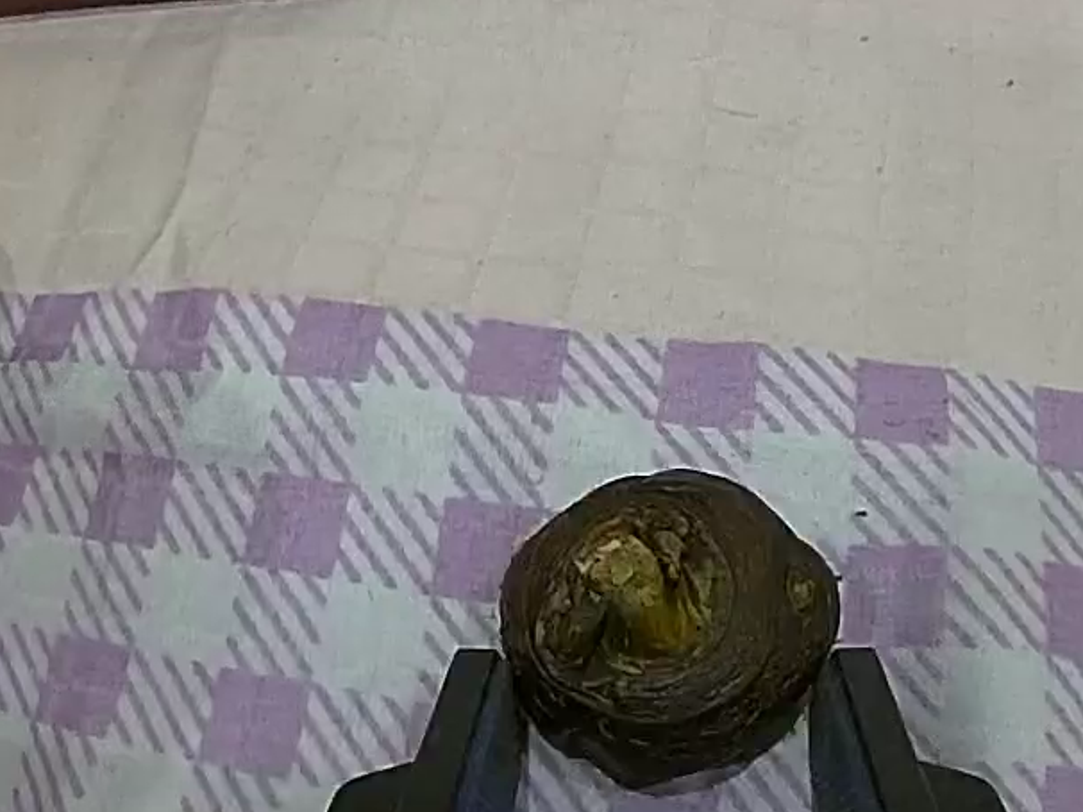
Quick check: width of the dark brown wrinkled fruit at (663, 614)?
~3 centimeters
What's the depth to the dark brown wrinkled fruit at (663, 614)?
~11 centimeters
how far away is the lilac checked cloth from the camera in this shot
~13 centimeters
